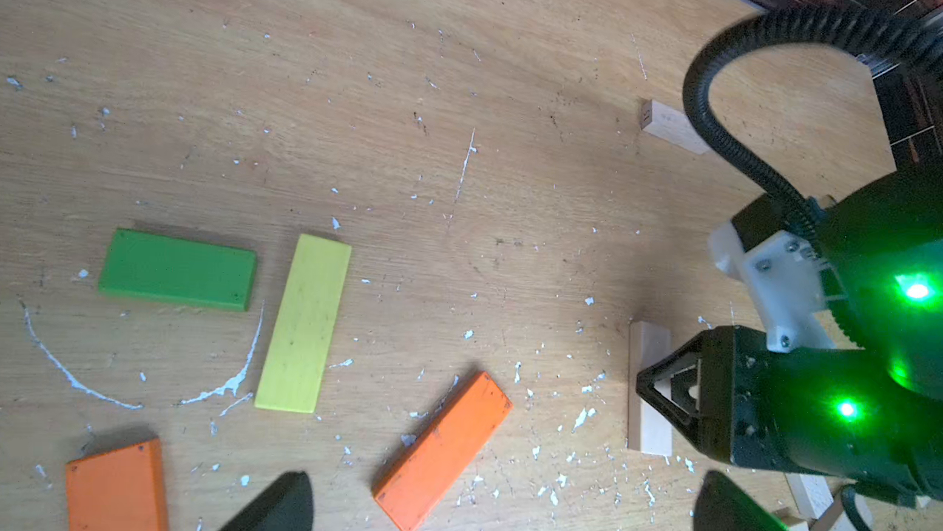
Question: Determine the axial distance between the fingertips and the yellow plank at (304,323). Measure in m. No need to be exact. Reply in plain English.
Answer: The fingertips would draw even with the yellow plank at (304,323) after a forward move of 0.12 meters.

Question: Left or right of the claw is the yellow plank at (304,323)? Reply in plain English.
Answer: To grasp the yellow plank at (304,323), the jaws have to slide left.

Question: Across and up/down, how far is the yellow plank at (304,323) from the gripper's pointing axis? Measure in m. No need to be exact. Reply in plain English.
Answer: Aligning the claw with the yellow plank at (304,323) in the gripper's own frame takes 0.10 meters to the left and 0.04 meters down.

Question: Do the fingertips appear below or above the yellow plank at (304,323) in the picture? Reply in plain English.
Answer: The fingertips appear below the yellow plank at (304,323) in the picture.

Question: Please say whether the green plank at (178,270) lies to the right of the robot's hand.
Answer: No

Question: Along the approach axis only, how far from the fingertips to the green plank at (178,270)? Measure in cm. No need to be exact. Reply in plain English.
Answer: The axial distance from the jaws to the green plank at (178,270) is 12 centimeters.

